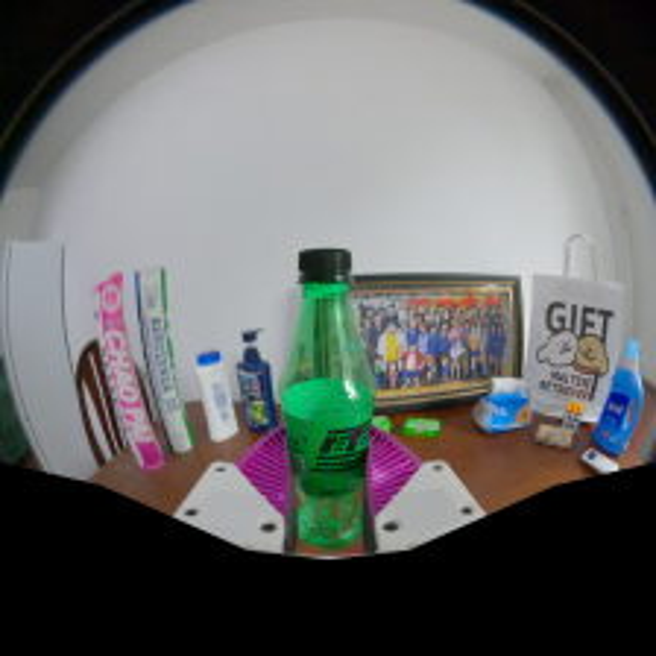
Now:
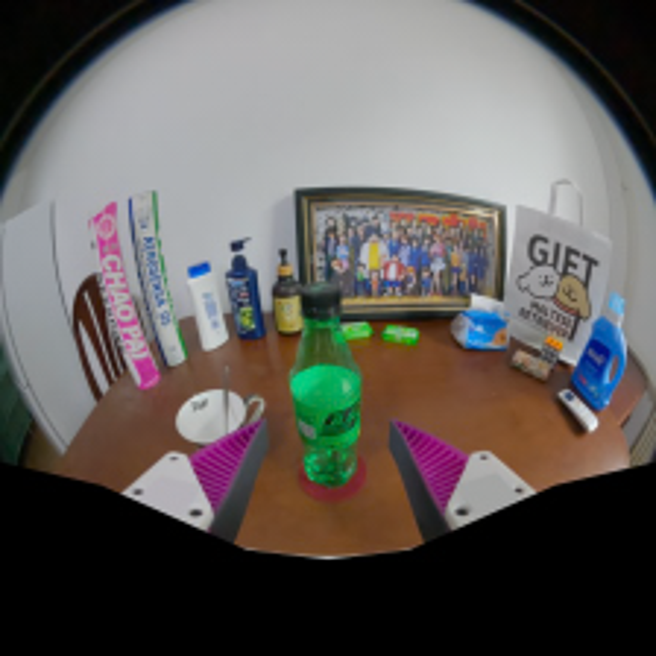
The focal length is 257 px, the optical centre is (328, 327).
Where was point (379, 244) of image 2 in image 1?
[396, 334]
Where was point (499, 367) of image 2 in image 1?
[522, 445]
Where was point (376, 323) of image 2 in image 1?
[395, 417]
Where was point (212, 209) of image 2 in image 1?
[224, 293]
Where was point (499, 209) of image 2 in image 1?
[513, 280]
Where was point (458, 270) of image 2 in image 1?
[477, 353]
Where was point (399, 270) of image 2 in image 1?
[418, 360]
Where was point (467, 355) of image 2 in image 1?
[490, 440]
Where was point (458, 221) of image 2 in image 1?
[474, 300]
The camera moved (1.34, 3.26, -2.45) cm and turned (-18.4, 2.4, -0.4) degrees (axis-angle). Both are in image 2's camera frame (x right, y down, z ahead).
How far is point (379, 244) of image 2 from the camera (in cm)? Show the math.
Same point in image 1: (396, 334)
Lens distortion: small
Corrected for the turn = (396, 334) rotated by (18.4, -2.4, 0.4) degrees = (387, 250)
Disparity in x = 387 - 379 = 8 px, too small to triangulate
Estimated depth ≈ 63.2 cm
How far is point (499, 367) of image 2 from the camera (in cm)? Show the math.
Same point in image 1: (522, 445)
Lens distortion: too large to triangulate
Estimated depth ≈ 46.8 cm
